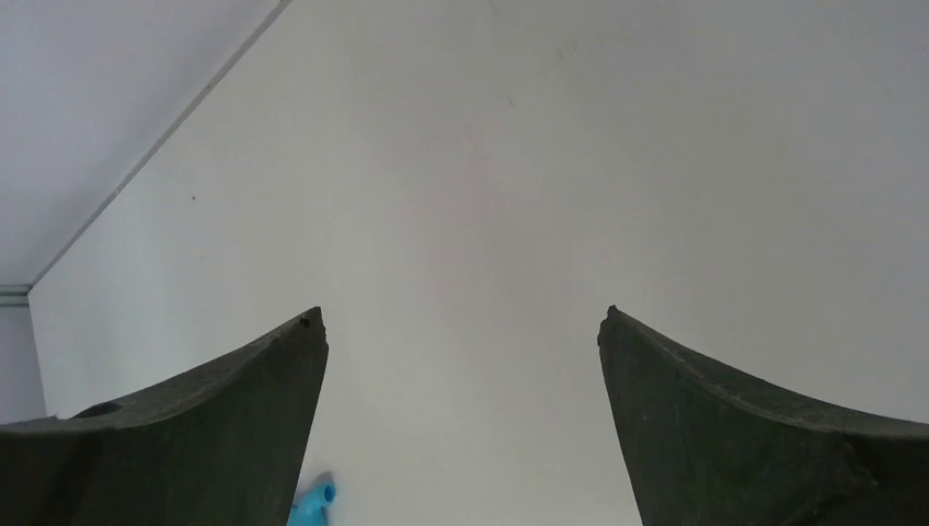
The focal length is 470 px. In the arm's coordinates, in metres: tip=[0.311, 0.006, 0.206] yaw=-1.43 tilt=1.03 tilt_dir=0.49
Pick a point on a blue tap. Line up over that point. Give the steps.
Blue tap: pixel (317, 501)
Spot straight below the gripper: (608, 299)
Error right in the image ≈ -0.259 m
Error up in the image ≈ -0.188 m
Image right, in the arm's axes = (cos(yaw), sin(yaw)) = (cos(-1.43), sin(-1.43)) = (0.140, -0.990)
Image up, in the arm's axes = (-sin(yaw), cos(yaw)) = (0.990, 0.140)
Move = error right * image right + error up * image up = -0.259 * (0.140, -0.990) + (-0.188) * (0.990, 0.140) = (-0.222, 0.230) m
New position = tip + move = (0.311, 0.006) + (-0.222, 0.230) = (0.089, 0.236) m
Length of the move = sqrt((-0.222)^2 + 0.230^2) = 0.320 m
Lined up before moving (within 0.02 m)? 0.320 >= 0.02, so no
